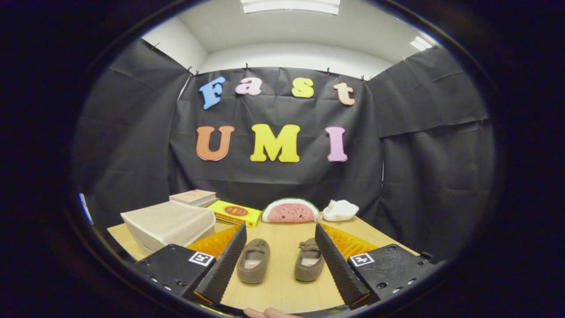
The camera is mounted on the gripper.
Q1. What's the depth to the book at (194, 196)?
A1. About 64.8 cm.

Q2. Please estimate how far pixel (274, 85) lies from the watermelon-slice plush at (289, 210).
A2. Roughly 114.4 cm.

Q3. Find the distance between the yellow flat box at (235, 212) and the camera.
A3. Close to 64.2 cm.

Q4. Which one is more distant from the lens: the watermelon-slice plush at (289, 210) or pixel (372, 140)?
A4. Pixel (372, 140) is the farther one.

Q5. Determine the distance from the yellow flat box at (235, 212) to pixel (180, 149).
A5. I'd say 84.0 cm.

